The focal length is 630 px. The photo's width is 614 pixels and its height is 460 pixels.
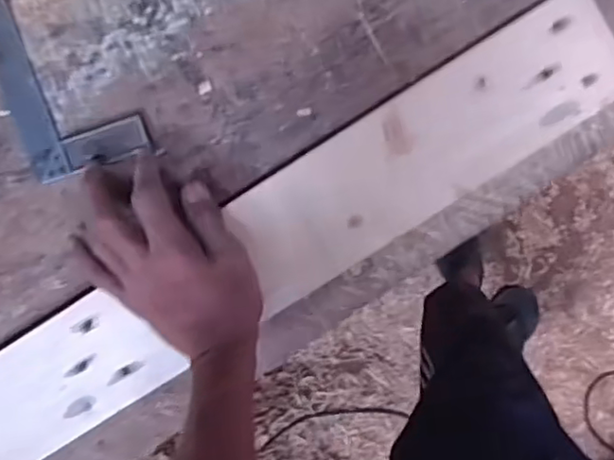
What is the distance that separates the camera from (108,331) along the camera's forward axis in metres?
0.54

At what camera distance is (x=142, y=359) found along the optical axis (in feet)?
1.80

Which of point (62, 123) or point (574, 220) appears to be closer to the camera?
point (62, 123)

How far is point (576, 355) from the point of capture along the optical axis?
1253 mm

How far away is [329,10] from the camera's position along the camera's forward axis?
0.49 m

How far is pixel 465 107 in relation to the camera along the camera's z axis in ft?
1.57

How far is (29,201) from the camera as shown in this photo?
552 mm

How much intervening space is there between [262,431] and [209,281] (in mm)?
798

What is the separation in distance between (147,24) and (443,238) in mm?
298

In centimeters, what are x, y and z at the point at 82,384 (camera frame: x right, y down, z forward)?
(-18.6, 13.0, 54.9)

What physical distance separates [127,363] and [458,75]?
0.36 metres

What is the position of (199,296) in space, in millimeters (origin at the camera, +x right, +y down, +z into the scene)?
(-77, 48, 466)

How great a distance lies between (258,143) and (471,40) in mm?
193

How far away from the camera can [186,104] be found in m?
0.52

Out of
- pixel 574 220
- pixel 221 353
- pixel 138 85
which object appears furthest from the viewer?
pixel 574 220

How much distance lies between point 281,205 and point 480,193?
166mm

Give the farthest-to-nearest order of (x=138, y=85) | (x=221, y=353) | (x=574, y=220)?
(x=574, y=220), (x=138, y=85), (x=221, y=353)

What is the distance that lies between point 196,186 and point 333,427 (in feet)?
2.90

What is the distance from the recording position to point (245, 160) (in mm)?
524

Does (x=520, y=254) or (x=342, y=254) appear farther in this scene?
(x=520, y=254)

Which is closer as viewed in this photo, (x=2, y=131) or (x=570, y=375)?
(x=2, y=131)

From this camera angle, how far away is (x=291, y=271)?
1.661 feet

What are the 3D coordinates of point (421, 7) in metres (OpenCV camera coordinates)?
(0.091, -0.177, 0.486)
